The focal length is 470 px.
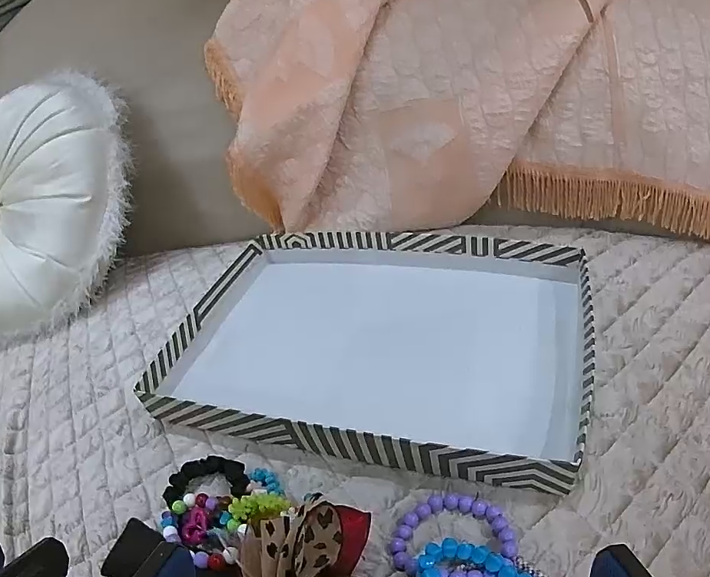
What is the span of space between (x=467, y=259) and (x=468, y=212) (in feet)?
0.284

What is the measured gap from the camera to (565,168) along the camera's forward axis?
1.440ft

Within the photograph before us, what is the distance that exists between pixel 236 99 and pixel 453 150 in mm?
264

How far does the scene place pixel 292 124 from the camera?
49.1 centimetres

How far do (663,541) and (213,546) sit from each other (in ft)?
0.887

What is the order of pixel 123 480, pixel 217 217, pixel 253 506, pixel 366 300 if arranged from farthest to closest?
1. pixel 217 217
2. pixel 366 300
3. pixel 123 480
4. pixel 253 506

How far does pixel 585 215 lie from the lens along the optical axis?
1.510ft

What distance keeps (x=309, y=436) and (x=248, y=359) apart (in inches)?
5.22

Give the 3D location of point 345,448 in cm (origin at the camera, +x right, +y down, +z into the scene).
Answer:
(-0.6, 9.9, 28.2)

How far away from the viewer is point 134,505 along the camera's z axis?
29.7 cm

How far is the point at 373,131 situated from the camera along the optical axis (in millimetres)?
504

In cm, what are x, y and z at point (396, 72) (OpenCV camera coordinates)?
(3.9, -23.4, 46.9)

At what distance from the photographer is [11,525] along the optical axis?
0.965 feet

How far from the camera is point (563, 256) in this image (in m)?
0.394

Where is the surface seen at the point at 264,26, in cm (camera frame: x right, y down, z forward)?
(-10.7, -31.9, 49.7)

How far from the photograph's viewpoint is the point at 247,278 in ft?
1.622

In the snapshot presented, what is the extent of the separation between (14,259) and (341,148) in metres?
0.436

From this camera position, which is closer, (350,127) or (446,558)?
(446,558)

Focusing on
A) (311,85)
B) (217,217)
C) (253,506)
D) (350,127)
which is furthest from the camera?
(217,217)

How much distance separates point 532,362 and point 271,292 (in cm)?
26.4

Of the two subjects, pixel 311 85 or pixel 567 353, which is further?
pixel 311 85

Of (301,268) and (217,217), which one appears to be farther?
(217,217)

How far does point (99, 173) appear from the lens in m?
0.525
